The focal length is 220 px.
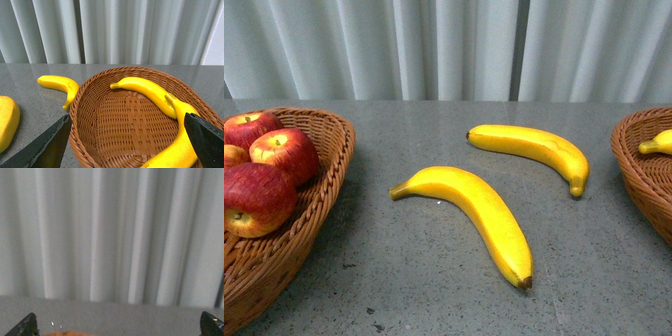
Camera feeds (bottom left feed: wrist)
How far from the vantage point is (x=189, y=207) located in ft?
1.801

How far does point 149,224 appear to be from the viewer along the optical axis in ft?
1.840

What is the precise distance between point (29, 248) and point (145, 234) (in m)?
0.323

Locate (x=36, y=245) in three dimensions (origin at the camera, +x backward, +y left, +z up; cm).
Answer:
(-60.0, 20.9, 1.9)

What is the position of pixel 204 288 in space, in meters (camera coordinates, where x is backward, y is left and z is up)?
(-0.612, -0.249, -0.100)

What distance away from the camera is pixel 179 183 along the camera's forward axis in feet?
1.715

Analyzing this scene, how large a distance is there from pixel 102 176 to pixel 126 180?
6.3 cm

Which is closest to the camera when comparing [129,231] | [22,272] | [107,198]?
[107,198]

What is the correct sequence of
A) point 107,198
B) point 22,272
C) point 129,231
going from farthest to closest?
1. point 22,272
2. point 129,231
3. point 107,198

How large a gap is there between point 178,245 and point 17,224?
1.413 ft

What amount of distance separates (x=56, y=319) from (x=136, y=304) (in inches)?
9.21

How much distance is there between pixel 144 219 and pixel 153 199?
0.049m

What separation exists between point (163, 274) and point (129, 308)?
0.131m

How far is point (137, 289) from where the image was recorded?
0.622 meters

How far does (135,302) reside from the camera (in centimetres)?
63.7

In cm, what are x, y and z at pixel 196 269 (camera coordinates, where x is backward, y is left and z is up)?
(-61.4, -22.5, -4.8)

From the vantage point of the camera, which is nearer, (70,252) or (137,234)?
(137,234)

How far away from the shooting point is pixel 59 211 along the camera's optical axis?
56.0 centimetres

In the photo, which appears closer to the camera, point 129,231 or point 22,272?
point 129,231

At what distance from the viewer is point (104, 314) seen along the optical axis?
22.78 inches

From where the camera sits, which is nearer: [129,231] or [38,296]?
[129,231]

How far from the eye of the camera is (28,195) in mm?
555

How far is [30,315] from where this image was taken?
0.089 meters
